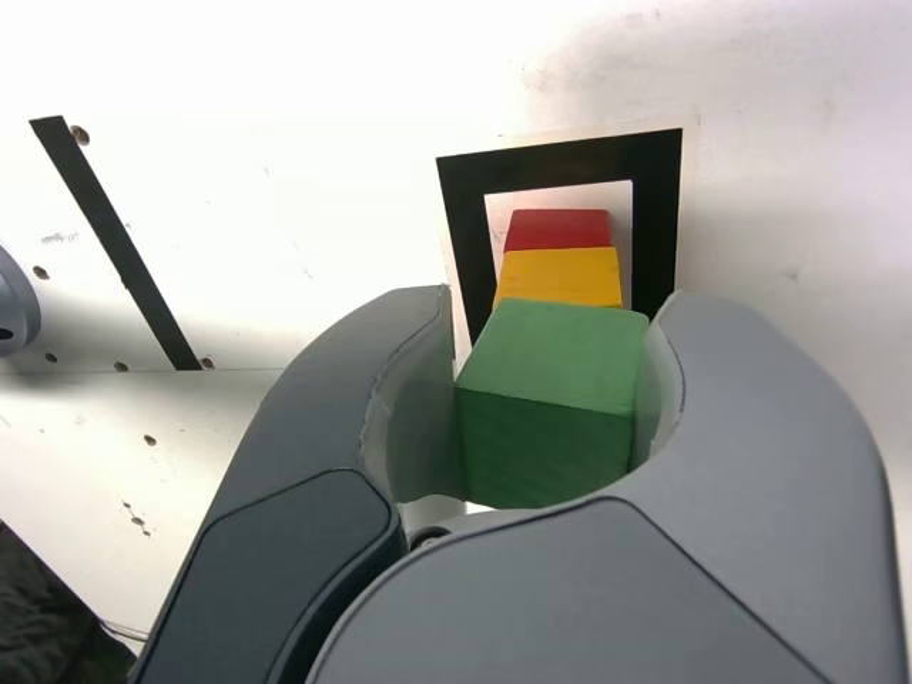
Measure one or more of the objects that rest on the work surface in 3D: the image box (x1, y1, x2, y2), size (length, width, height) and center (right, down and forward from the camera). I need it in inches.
red block: [504, 209, 611, 252]; [1.5, 0.2, 1.3]; [1.6, -1.9, 8.8] in

